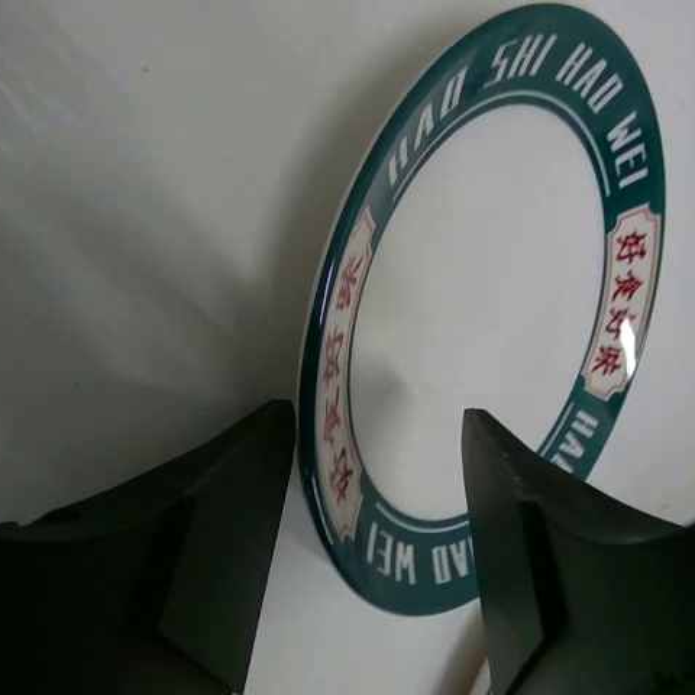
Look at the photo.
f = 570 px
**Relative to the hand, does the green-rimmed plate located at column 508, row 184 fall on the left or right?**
right

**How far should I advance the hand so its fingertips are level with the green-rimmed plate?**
88 mm

